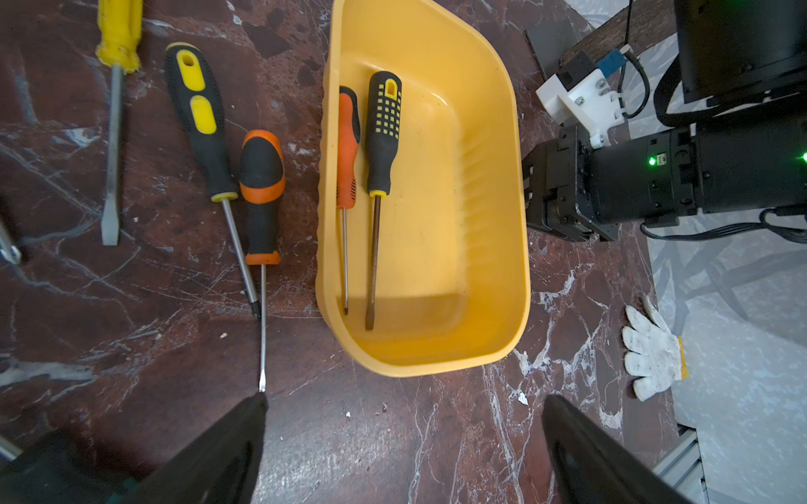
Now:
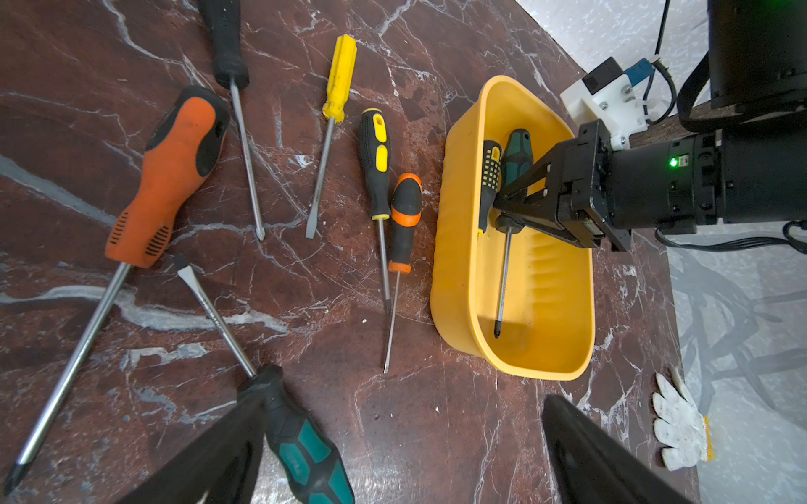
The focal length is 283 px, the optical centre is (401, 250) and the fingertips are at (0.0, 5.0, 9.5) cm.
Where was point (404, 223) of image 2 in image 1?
[255, 199]
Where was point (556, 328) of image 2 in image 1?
[490, 292]
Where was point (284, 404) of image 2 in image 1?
[72, 484]
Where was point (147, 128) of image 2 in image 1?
out of view
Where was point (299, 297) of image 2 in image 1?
[107, 328]
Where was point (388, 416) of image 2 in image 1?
[276, 441]
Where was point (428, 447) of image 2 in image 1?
[339, 461]
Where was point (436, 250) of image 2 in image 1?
[318, 225]
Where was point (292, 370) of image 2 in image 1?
[111, 424]
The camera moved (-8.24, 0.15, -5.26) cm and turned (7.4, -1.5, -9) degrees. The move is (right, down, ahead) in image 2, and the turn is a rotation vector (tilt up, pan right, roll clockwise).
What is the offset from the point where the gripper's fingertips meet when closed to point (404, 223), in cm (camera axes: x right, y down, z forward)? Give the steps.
In image 1: (255, 199)
Lens distortion: small
With the camera's turn undone = (255, 199) rotated by (-7.4, 1.5, 9) degrees = (274, 216)
Shift in x = 274 - 404 = -130 px
Pixels from centre = 274 - 401 = -127 px
Depth = (focal length * move right - pixels from centre * move ahead) / shift = (283 * (-8.24) - (-127) * (-5.26)) / (-130) = (-2331.92 - 668.02) / (-130) = -2999.94 / (-130) = 23.1 cm
Right of the camera = (x - centre x) * depth / focal length = (404 - 401) * 23.1 / 283 = 0.2 cm
Down from the camera = (y - centre y) * depth / focal length = (223 - 250) * 23.1 / 283 = -2.2 cm
From the fingertips = (right, down, depth) - fingertips = (0.2, -2.2, 23.1) - (0.0, 5.0, 9.5) = (0.2, -7.2, 13.6) cm
Would the fingertips close on that exact spot? no
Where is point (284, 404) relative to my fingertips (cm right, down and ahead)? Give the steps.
In image 1: (72, 484)
Lens distortion: small
With the camera's turn undone = (72, 484) rotated by (-7.4, 1.5, 9) degrees = (16, 482)
Shift in x = 16 - 284 = -268 px
Pixels from centre = 16 - 401 = -385 px
Depth = (focal length * move right - pixels from centre * move ahead) / shift = (283 * (-8.24) - (-385) * (-5.26)) / (-268) = (-2331.92 - 2025.1) / (-268) = -4357.02 / (-268) = 16.3 cm
Right of the camera ≈ -6.7 cm
Down from the camera ≈ 8.3 cm
From the fingertips = (right, down, depth) - fingertips = (-6.7, 8.3, 16.3) - (0.0, 5.0, 9.5) = (-6.7, 3.3, 6.8) cm
Would the fingertips close on that exact spot? no
